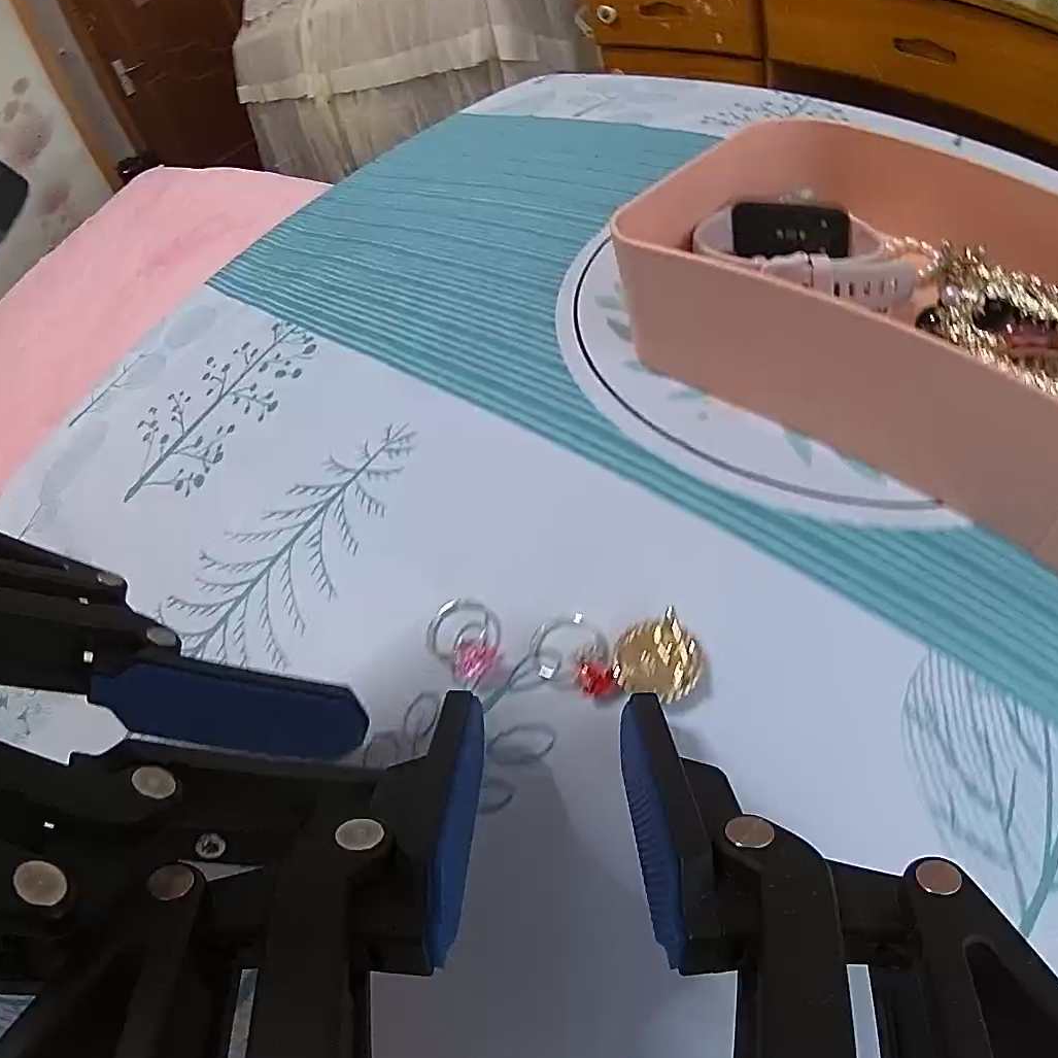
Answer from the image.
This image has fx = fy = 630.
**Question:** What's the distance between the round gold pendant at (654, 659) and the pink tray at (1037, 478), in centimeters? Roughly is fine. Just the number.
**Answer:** 10

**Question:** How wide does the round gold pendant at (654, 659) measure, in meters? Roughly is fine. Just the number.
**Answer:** 0.02

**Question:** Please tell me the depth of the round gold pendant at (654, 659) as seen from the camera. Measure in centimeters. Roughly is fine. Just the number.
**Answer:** 13

